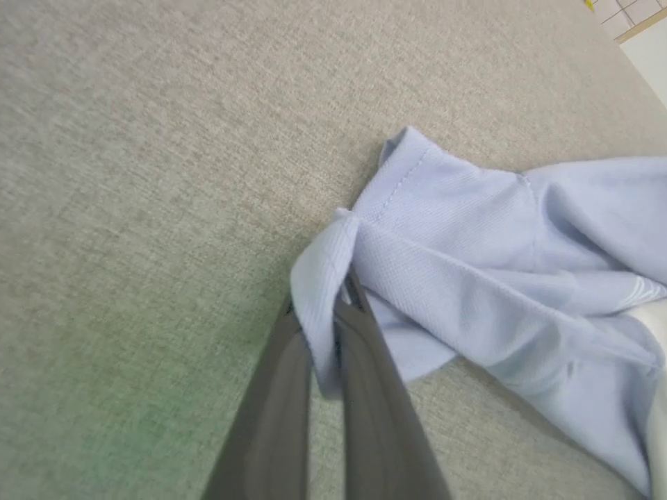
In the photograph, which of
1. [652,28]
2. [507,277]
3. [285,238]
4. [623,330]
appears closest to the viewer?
[285,238]

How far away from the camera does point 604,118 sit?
0.219 metres

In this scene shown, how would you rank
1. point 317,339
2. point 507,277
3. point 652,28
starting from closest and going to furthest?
point 317,339
point 507,277
point 652,28

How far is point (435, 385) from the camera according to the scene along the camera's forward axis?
0.133 metres

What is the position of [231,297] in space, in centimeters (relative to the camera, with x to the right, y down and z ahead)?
(-3.2, 1.5, 10.4)

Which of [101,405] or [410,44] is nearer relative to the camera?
[101,405]

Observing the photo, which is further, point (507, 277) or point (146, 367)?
point (507, 277)

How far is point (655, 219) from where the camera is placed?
7.59 inches

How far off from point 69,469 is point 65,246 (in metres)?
0.059

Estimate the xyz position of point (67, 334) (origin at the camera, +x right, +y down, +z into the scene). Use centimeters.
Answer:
(-7.1, 2.3, 8.5)

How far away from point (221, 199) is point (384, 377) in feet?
0.237

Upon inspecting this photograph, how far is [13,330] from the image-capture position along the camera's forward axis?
80 millimetres

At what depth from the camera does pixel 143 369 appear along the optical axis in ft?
0.304

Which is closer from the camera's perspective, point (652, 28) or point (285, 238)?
point (285, 238)

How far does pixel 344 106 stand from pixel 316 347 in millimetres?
93

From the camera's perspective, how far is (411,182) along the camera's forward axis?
0.127 metres

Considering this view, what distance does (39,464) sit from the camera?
0.264 ft

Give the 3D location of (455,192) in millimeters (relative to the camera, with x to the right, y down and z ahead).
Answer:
(48, -23, 136)

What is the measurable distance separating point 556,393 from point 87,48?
20.2 centimetres

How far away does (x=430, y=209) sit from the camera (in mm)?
132

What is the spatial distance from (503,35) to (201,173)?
0.181m

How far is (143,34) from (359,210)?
3.54 inches

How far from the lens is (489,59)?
17.2 centimetres
